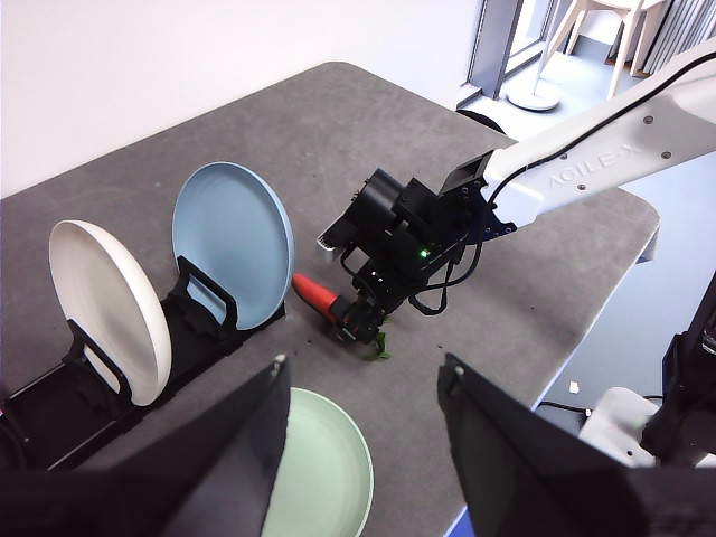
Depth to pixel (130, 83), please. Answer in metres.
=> 0.841 metres
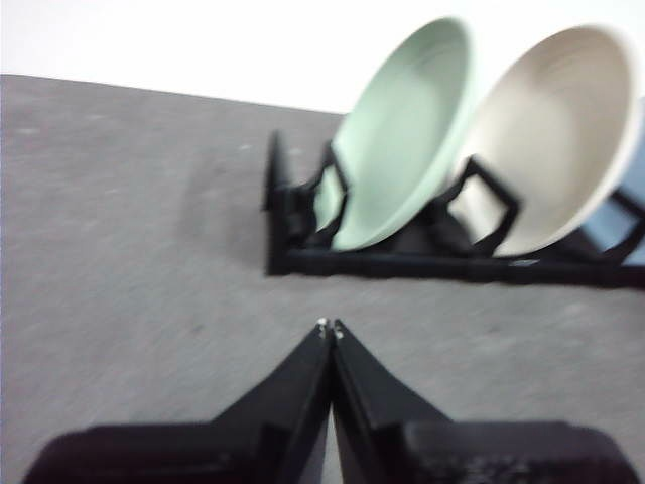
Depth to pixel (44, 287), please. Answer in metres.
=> 0.306 metres
